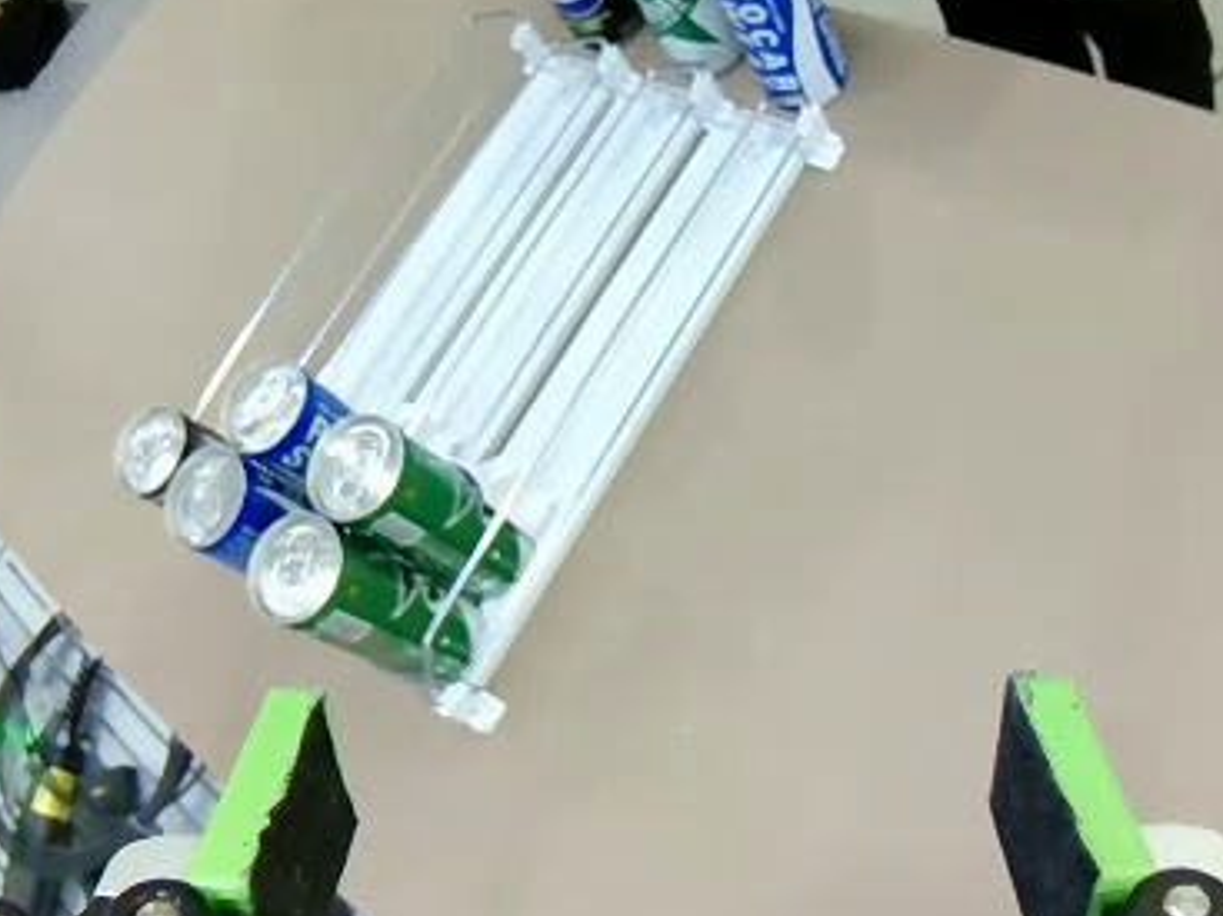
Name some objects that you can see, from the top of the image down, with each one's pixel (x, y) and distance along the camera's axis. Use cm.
white can rack: [528, 328], 70.1 cm
blue soda can: [278, 411], 55.8 cm
green soda can: [364, 474], 52.3 cm
blue soda can: [214, 501], 54.7 cm
green soda can: [301, 574], 51.2 cm

